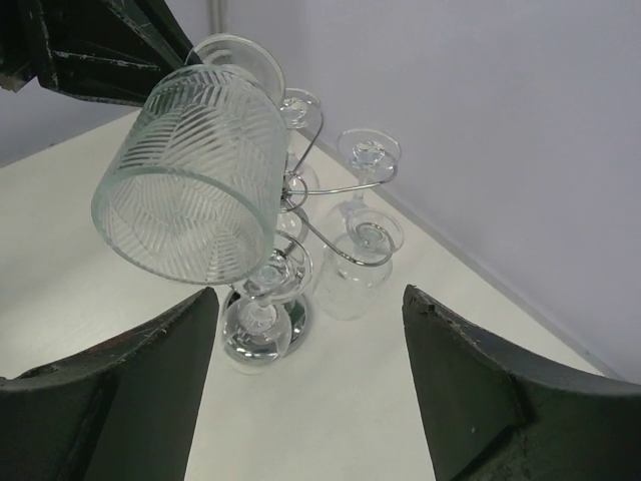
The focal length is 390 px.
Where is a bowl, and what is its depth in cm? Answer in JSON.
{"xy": [190, 171], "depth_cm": 13.1}
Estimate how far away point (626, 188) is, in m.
0.530
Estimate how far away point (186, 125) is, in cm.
14.3
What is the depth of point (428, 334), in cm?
11.5
